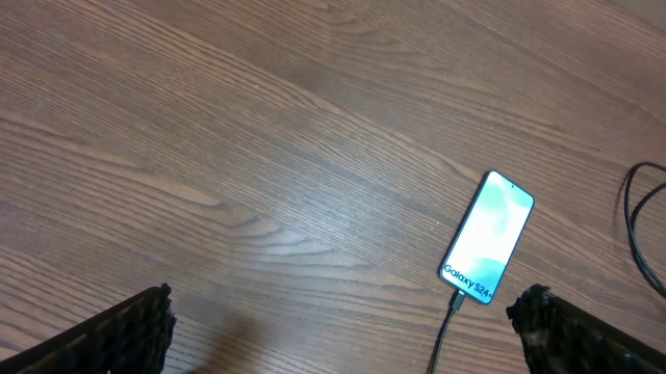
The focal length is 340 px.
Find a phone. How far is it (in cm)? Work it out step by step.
Pixel: (484, 243)
Edge pixels: (463, 291), (513, 183)
Span in pixels = √((513 − 463)² + (291 − 183)²) = 119 px
True span ≈ 15.4 cm
Depth = focal length × true span / span in pixels = 340 × 15.4 / 119 = 44.0 cm
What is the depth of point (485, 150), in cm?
44.8
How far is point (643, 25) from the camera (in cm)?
54.8
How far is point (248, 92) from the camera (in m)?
0.39
